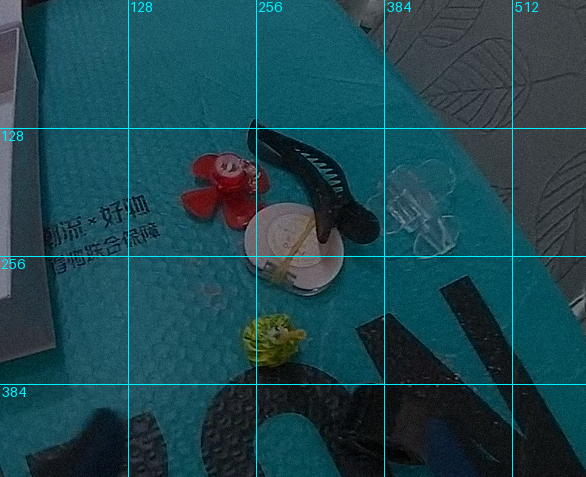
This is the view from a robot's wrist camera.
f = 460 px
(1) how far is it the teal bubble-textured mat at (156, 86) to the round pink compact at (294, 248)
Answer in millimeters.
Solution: 168
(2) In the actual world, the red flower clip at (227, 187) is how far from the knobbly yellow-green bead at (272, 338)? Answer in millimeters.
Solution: 93
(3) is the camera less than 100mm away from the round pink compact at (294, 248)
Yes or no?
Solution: No
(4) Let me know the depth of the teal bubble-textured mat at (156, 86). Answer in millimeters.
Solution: 310
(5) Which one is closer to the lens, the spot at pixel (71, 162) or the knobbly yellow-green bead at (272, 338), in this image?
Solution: knobbly yellow-green bead at (272, 338)
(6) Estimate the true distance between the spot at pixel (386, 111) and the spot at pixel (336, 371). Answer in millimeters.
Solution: 201
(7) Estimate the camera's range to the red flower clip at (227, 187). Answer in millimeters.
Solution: 251
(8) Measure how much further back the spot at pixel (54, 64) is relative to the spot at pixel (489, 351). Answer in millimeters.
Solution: 69
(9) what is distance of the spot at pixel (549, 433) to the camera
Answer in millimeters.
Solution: 216
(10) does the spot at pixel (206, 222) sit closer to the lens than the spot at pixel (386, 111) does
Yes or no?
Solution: Yes
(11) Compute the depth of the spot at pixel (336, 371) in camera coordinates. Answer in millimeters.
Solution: 223
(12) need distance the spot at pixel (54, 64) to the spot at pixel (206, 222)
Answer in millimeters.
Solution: 201
